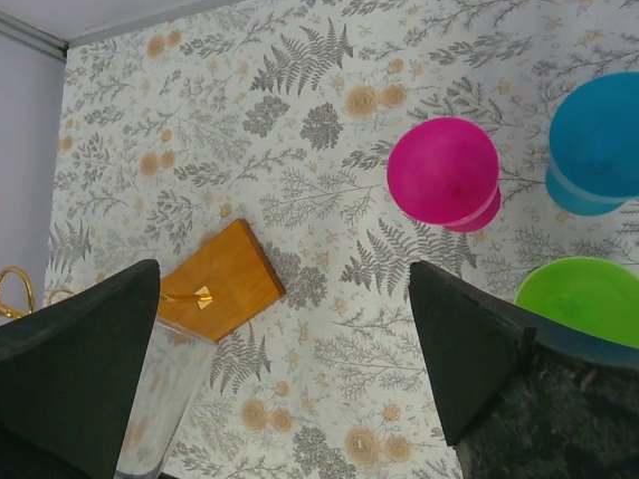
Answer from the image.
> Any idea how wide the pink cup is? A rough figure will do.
Approx. 0.08 m
